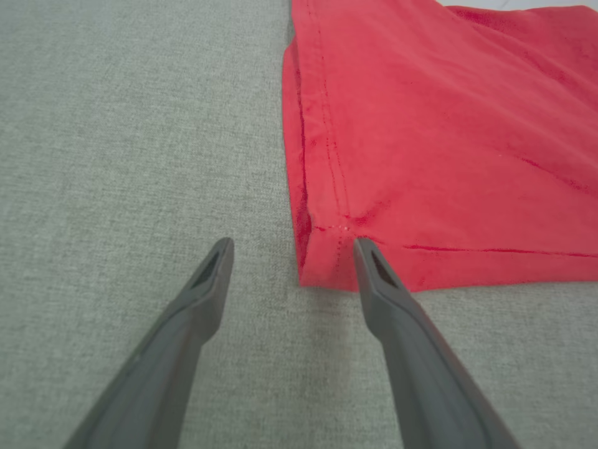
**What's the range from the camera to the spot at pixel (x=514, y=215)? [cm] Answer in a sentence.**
The spot at pixel (x=514, y=215) has a depth from the camera of 15 cm.

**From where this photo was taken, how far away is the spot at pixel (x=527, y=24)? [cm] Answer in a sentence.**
The spot at pixel (x=527, y=24) lies at roughly 28 cm from the camera.

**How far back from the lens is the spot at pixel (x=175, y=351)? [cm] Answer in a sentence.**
The distance from the camera to the spot at pixel (x=175, y=351) is 7 cm.

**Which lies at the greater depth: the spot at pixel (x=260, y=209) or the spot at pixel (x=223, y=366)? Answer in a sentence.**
Out of the spot at pixel (x=260, y=209) and the spot at pixel (x=223, y=366), the one further from the camera is the spot at pixel (x=260, y=209).

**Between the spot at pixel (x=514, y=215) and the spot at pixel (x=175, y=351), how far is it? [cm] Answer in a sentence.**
Measured in 3D, the distance from the spot at pixel (x=175, y=351) to the spot at pixel (x=514, y=215) is 16 cm.

